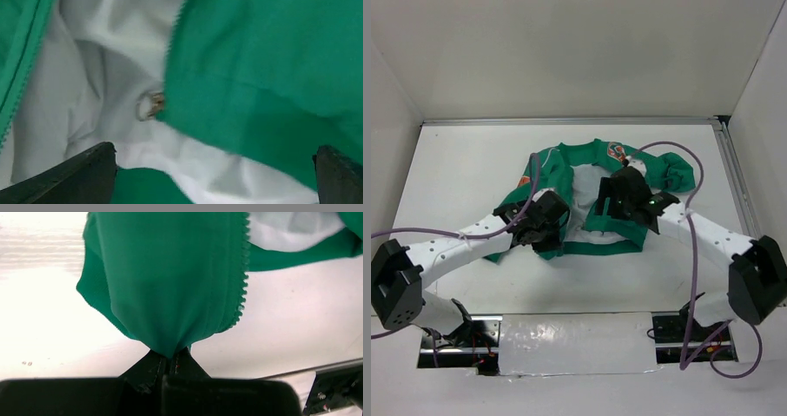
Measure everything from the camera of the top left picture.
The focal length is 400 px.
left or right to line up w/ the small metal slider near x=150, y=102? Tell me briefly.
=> left
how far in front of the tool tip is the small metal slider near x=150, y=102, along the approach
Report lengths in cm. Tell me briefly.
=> 9.8 cm.
